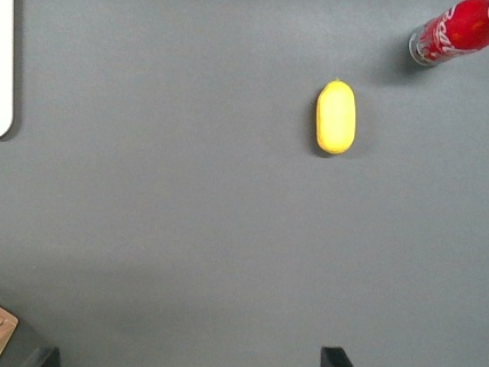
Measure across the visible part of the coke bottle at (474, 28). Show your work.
Real size: about 5.1 cm
Endpoints: (458, 2), (486, 47)
Size in pixels = sqrt((486 - 458)^2 + (47 - 2)^2) = 53 px
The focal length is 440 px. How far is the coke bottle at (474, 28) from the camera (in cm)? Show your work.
Depth = focal length * real size / size in pixels = 440 * 5.1 / 53 = 42.3 cm
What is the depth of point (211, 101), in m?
0.567
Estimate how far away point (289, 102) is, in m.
0.561
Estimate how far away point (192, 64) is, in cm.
56.0
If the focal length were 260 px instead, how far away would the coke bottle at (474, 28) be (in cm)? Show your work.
Depth = focal length * real size / size in pixels = 260 * 5.1 / 53 = 25.0 cm
